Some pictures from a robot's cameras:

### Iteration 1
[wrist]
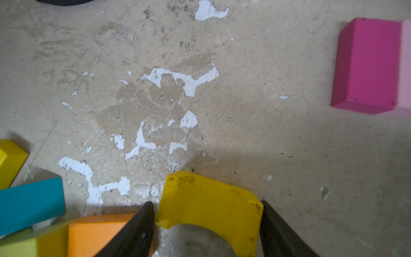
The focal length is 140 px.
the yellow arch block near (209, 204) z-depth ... 87 mm
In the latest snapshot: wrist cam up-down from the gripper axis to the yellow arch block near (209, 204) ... Up by 10 mm

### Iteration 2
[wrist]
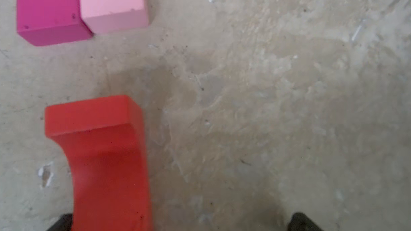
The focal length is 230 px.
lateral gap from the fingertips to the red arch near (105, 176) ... Left by 29 mm
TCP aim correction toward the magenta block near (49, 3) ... Left by 58 mm; up by 78 mm

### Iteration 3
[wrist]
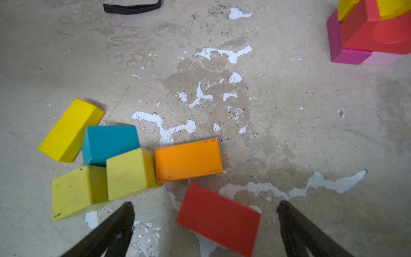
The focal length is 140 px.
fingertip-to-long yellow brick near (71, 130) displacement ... Left by 129 mm; up by 22 mm; forward by 65 mm

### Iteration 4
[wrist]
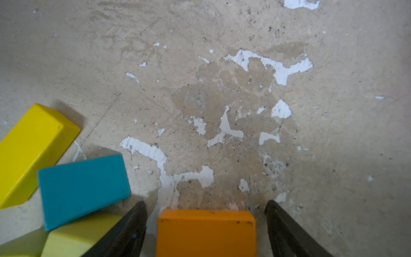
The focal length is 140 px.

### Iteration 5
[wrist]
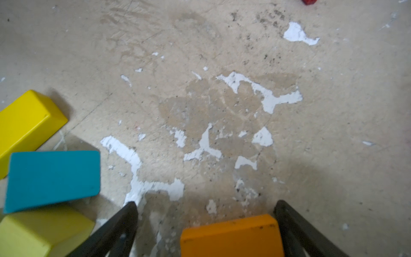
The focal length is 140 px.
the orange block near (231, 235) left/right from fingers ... Right by 15 mm
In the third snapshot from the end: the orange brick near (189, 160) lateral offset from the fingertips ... Left by 12 mm

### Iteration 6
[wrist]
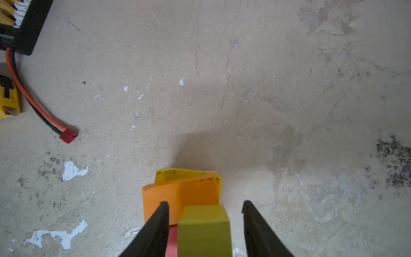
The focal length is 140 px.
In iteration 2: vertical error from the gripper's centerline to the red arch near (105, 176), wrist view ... Up by 22 mm
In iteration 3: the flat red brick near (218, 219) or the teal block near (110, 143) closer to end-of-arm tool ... The flat red brick
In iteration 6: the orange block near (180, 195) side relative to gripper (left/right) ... Left
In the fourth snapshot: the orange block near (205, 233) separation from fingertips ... 14 mm
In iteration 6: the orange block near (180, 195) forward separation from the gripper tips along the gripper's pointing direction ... 16 mm
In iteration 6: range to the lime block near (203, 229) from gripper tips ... 16 mm
